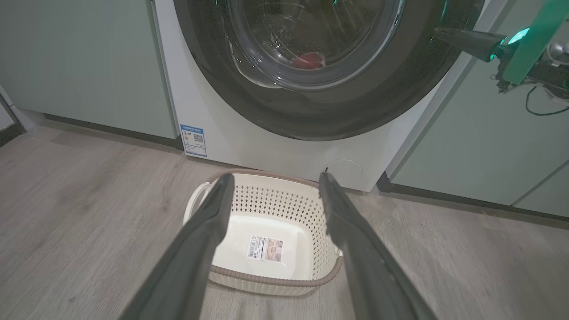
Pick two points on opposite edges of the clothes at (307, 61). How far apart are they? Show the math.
True size ≈ 7.1 cm
Endpoints: (292, 63), (324, 59)
Size in the image = √((324 - 292)² + (63 - 59)²) = 32 px
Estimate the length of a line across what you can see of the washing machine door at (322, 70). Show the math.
True size ≈ 48.0 cm
Endpoints: (200, 70), (448, 70)
Size in the image = 448 - 200 = 248 px
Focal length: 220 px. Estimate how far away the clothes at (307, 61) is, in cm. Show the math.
Distance from the camera = focal length × true size / size in the image = 220 × 7.1 / 32 = 48.8 cm
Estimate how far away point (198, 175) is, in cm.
70.4
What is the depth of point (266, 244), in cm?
54.9
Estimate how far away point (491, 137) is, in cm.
51.9
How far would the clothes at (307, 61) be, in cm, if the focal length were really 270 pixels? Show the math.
Distance from the camera = focal length × true size / size in the image = 270 × 7.1 / 32 = 59.9 cm
